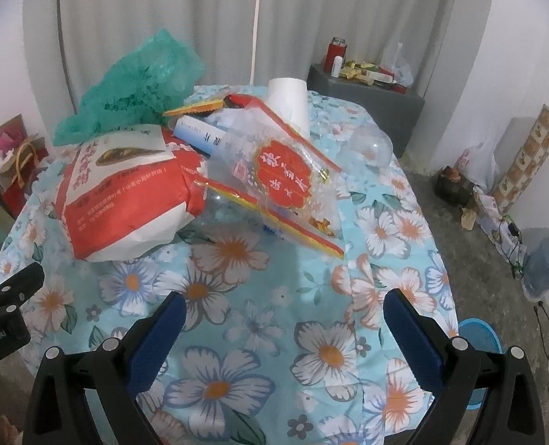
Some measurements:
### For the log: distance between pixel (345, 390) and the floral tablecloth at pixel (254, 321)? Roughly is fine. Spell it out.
Nine centimetres.

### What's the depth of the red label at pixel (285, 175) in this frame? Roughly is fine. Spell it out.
Twenty-one centimetres.

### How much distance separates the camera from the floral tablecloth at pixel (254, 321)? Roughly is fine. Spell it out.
Eighteen centimetres.

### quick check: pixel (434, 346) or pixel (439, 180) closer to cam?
Pixel (434, 346).

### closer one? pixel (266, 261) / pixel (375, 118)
Pixel (266, 261).

